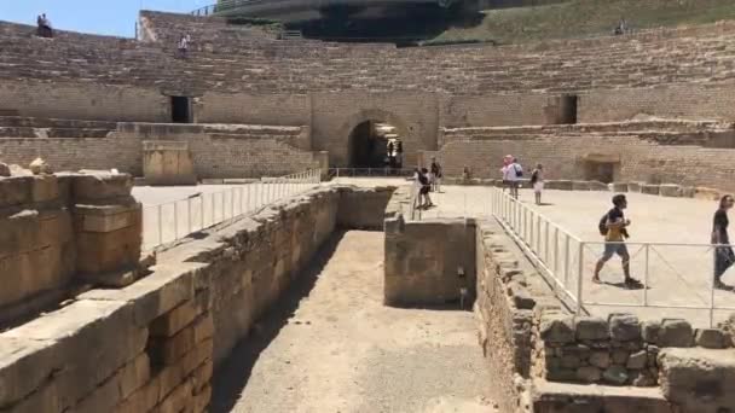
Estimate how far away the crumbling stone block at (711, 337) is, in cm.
579.3
